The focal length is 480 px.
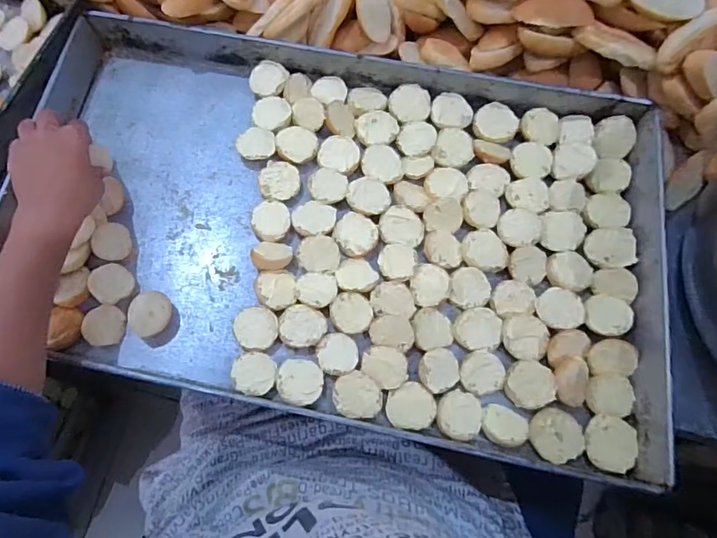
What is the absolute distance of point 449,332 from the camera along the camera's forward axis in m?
0.47

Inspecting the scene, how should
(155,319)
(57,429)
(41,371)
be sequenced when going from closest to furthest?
1. (41,371)
2. (155,319)
3. (57,429)

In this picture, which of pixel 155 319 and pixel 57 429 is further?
pixel 57 429

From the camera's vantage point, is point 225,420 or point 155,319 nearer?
point 155,319

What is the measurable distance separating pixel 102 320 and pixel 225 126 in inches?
9.60

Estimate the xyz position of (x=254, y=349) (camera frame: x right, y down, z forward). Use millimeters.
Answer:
(-98, 75, 439)

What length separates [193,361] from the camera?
0.44 m

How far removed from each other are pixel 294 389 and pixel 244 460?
4.04 inches

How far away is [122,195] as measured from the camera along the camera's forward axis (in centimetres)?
46.7

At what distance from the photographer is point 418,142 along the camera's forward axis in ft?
1.70

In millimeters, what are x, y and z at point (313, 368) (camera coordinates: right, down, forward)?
(-43, 91, 440)

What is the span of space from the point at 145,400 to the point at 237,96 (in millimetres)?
731

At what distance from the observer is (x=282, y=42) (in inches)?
19.59

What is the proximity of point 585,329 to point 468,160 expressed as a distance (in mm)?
198

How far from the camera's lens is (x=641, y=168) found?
50.9 centimetres

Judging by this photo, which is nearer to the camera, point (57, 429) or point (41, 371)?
point (41, 371)

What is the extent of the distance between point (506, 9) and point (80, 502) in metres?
1.07

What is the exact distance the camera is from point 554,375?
17.70 inches

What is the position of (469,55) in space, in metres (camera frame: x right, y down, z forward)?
(0.115, -0.227, 0.519)

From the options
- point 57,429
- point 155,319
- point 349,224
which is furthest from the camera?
point 57,429

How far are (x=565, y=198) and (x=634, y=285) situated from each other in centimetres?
10.3

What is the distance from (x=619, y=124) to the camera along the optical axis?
1.724 feet

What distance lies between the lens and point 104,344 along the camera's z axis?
1.422ft
